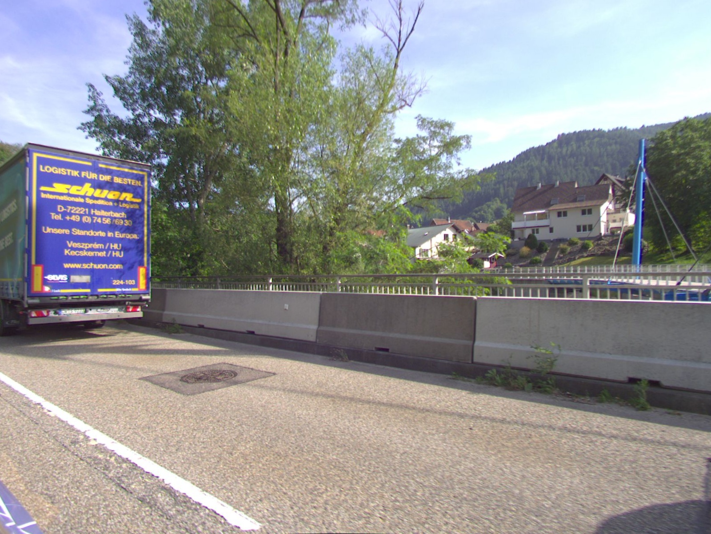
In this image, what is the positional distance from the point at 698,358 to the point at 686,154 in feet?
217

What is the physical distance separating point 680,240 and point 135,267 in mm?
73662

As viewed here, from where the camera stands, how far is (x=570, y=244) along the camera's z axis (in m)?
77.8

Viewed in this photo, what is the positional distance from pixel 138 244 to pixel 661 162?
6876 centimetres

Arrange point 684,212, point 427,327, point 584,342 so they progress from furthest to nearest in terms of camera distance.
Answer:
point 684,212 → point 427,327 → point 584,342

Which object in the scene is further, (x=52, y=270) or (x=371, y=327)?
(x=52, y=270)

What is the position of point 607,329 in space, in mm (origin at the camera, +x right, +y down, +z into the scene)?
(2932, 701, 5262)

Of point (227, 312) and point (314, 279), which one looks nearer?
point (227, 312)

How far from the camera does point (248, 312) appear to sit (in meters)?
9.48

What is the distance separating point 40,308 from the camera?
29.3 feet

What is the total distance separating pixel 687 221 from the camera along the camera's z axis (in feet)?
188

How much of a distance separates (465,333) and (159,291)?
6.86m

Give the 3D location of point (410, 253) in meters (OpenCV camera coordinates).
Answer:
(1.27, -0.30, 10.21)

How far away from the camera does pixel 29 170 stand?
28.4ft

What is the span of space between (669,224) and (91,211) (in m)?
69.7

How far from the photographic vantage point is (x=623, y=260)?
6819 centimetres

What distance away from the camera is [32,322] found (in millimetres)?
9704

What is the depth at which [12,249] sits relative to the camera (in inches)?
366

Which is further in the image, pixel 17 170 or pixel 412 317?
pixel 17 170

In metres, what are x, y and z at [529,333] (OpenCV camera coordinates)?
(2.24, 0.83, 5.80)

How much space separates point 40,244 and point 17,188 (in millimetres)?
2147

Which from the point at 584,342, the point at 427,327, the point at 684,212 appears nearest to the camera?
the point at 584,342

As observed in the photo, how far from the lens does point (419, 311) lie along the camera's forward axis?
22.5 ft
